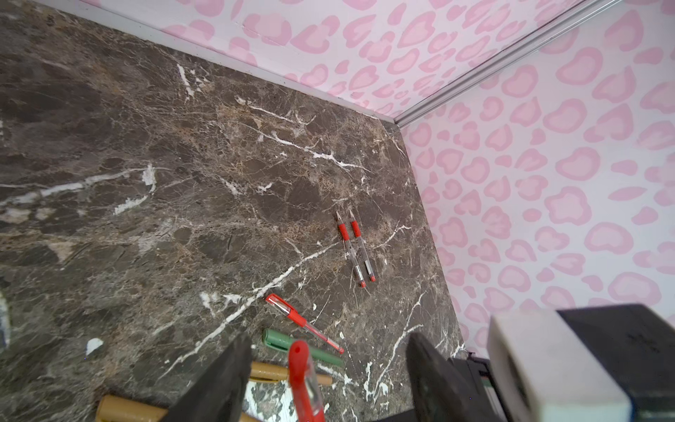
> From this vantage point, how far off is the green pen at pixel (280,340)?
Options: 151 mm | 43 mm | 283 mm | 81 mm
283 mm
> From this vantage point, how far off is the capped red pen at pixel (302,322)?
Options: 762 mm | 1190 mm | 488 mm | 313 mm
313 mm
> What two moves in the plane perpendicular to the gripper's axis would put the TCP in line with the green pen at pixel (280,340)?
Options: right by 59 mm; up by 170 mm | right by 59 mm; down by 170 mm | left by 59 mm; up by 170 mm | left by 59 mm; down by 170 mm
left by 59 mm; down by 170 mm
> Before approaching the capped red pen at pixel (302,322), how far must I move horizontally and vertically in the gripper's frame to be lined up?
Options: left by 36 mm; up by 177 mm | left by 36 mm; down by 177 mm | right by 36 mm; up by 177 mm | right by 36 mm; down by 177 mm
left by 36 mm; down by 177 mm
